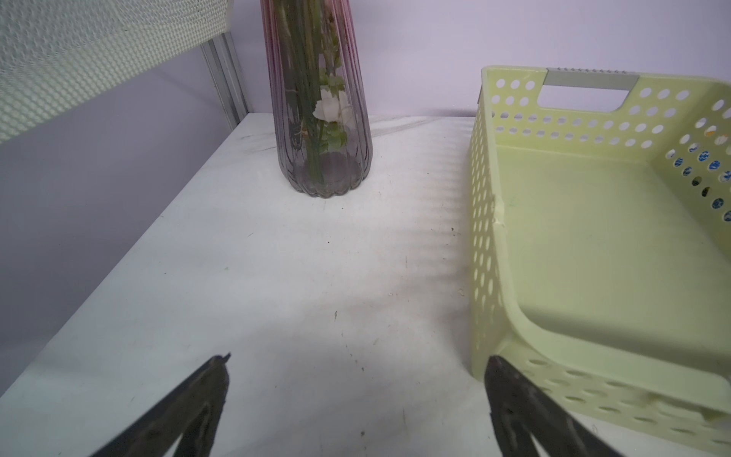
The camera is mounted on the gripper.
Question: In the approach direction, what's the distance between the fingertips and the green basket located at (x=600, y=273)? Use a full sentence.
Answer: Looking down the gripper's axis, the fingertips are behind the green basket located at (x=600, y=273) by 9.6 centimeters.

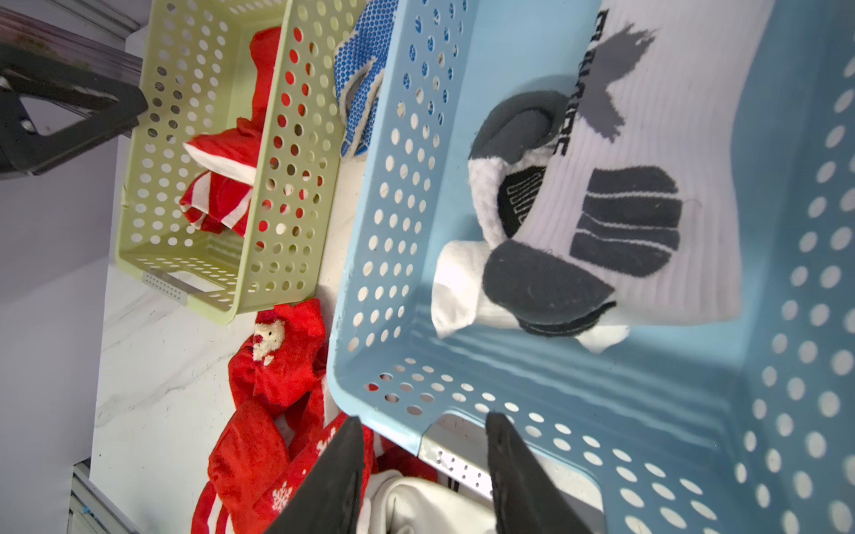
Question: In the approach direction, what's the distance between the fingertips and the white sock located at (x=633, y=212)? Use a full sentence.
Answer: Looking down the gripper's axis, the fingertips are behind the white sock located at (x=633, y=212) by 7.3 centimeters.

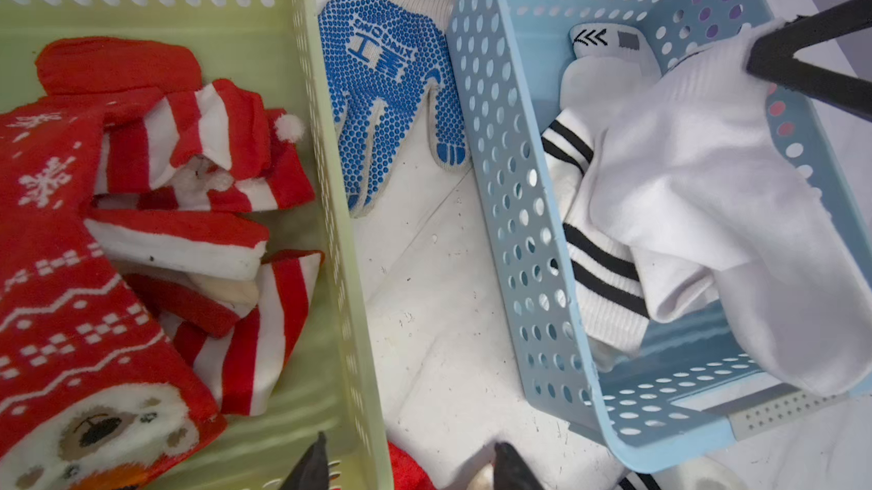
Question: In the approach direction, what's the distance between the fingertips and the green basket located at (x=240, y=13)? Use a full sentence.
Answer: Looking down the gripper's axis, the fingertips are behind the green basket located at (x=240, y=13) by 21.3 centimeters.

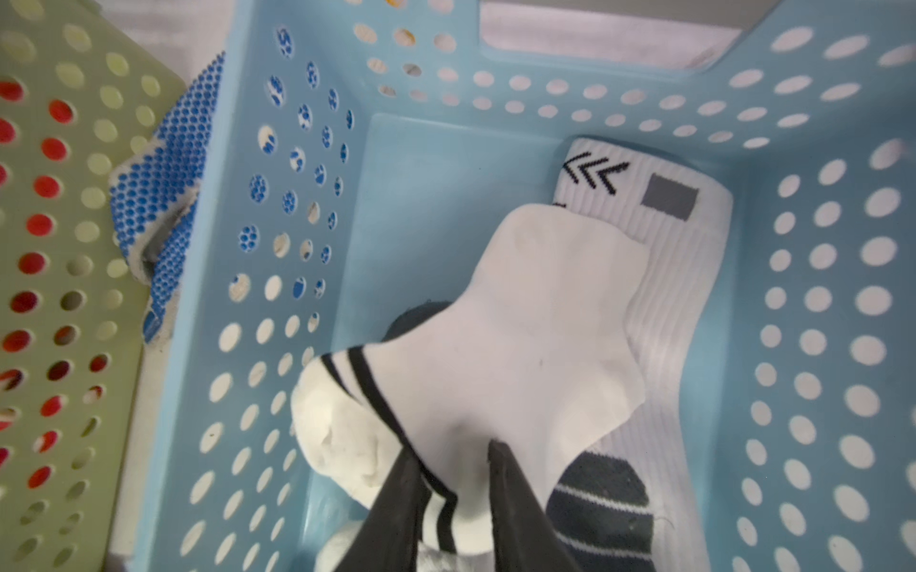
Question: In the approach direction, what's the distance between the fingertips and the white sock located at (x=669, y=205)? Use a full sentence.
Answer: Looking down the gripper's axis, the fingertips are behind the white sock located at (x=669, y=205) by 8.0 centimeters.

